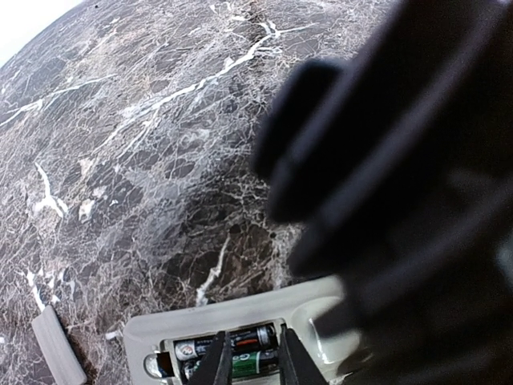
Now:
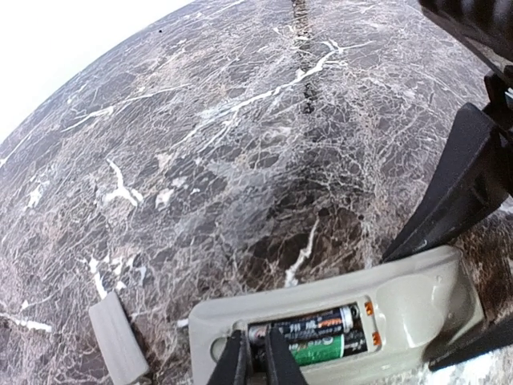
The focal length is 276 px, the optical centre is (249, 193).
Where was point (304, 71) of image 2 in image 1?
[234, 60]
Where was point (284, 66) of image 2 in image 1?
[214, 53]
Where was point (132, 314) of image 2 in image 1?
[68, 327]
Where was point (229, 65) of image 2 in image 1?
[157, 51]
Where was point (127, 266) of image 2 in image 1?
[59, 280]
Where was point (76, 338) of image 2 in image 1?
[25, 348]
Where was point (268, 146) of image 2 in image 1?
[184, 152]
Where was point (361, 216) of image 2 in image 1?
[273, 234]
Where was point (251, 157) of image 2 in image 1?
[167, 165]
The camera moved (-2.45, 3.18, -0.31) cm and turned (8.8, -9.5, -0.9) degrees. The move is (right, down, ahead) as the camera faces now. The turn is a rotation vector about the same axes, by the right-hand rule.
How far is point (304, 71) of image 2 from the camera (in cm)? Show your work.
In image 1: (234, 60)
Lens distortion: too large to triangulate
Estimated depth ≈ 22.4 cm
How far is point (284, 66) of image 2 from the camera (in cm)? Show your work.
In image 1: (214, 53)
Lens distortion: too large to triangulate
Estimated depth ≈ 23.6 cm
